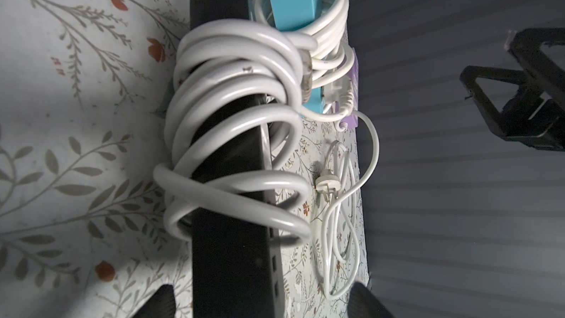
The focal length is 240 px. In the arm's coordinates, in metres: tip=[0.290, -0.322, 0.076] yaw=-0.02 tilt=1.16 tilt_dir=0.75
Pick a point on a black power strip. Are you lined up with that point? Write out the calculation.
Black power strip: at (233, 279)
Spot straight below the gripper: (260, 295)
Error right in the picture: about -0.013 m
Error up in the picture: about 0.007 m
Picture right, in the arm's axes = (cos(yaw), sin(yaw)) = (cos(-0.02), sin(-0.02)) = (1.000, -0.020)
Picture up, in the arm's axes = (-sin(yaw), cos(yaw)) = (0.020, 1.000)
Move = error right * picture right + error up * picture up = -0.013 * (1.000, -0.020) + 0.007 * (0.020, 1.000) = (-0.013, 0.007) m
Target = tip + move = (0.290, -0.322) + (-0.013, 0.007) = (0.277, -0.315) m
Length of the move = sqrt((-0.013)^2 + 0.007^2) = 0.015 m
Lined up (within 0.02 m)? 0.015 < 0.02, so yes
